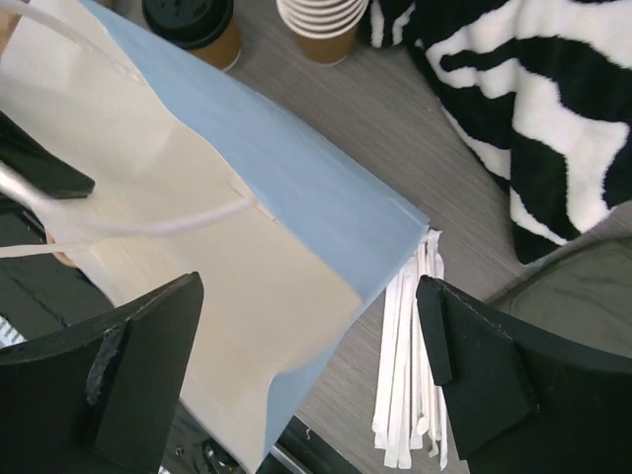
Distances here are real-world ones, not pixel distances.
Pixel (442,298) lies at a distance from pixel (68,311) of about 481 millimeters.
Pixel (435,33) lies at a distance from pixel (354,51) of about 129 millimeters.
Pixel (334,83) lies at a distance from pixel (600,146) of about 275 millimeters.
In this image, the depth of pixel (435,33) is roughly 345 millimeters.
